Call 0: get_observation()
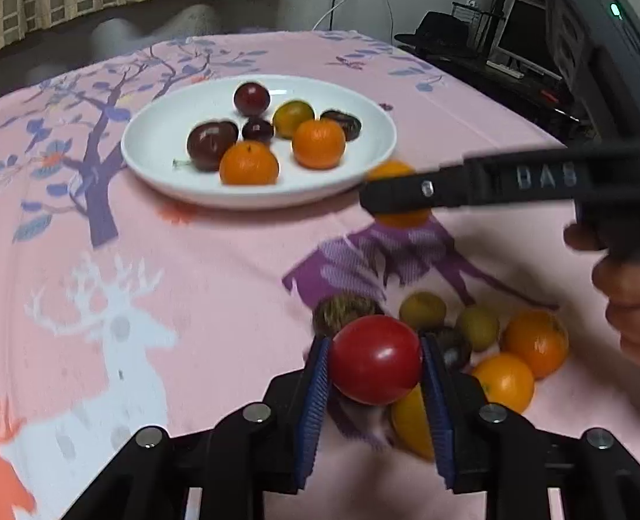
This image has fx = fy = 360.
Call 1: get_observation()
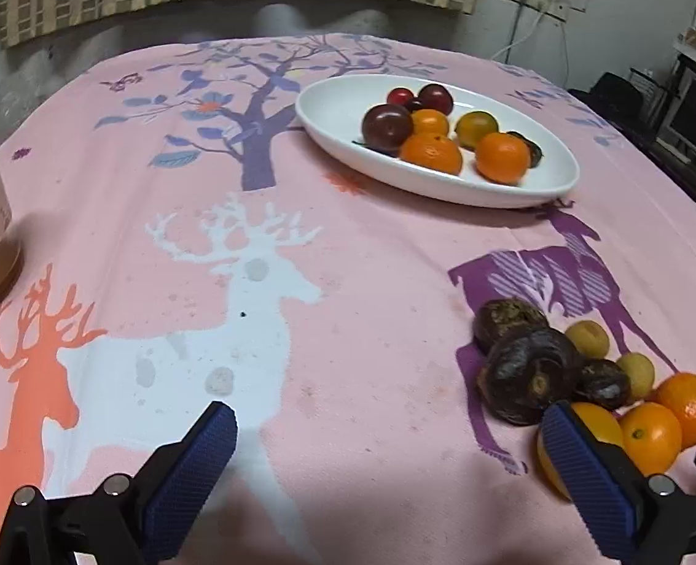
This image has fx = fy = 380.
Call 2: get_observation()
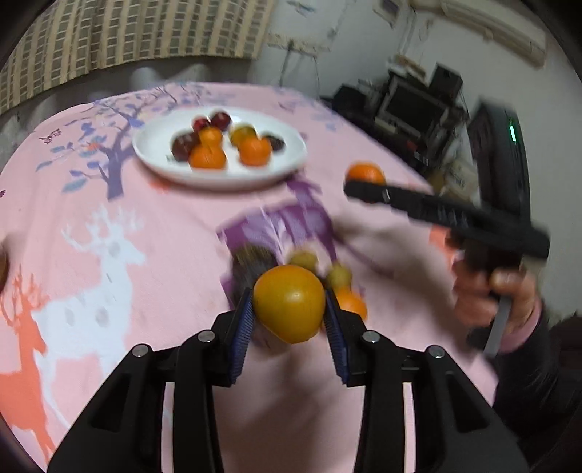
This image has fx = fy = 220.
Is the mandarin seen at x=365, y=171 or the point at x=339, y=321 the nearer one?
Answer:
point at x=339, y=321
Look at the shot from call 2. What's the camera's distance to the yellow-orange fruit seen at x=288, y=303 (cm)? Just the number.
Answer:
10.2
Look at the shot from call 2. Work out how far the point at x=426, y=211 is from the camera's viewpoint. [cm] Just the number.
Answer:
11.9
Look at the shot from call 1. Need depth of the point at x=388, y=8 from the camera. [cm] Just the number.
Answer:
90.7
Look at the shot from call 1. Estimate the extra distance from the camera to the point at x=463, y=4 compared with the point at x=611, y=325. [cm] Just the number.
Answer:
61.3
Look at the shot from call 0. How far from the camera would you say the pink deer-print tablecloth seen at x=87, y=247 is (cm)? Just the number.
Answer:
22.3
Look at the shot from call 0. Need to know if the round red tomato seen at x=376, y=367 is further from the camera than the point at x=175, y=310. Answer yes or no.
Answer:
no
